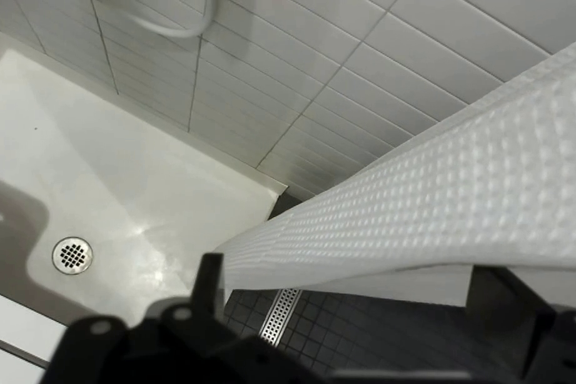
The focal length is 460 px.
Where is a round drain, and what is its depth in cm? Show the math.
Pixel: (72, 255)
Edges: (52, 256), (92, 256)
Span in pixels = 92 - 52 = 40 px
True span: about 12.8 cm
Depth = focal length * true span / span in pixels = 460 * 12.8 / 40 = 147.2 cm
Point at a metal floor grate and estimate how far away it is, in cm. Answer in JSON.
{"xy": [280, 316], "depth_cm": 153.1}
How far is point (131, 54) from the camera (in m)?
1.095
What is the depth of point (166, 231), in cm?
157.7
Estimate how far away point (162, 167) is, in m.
1.599
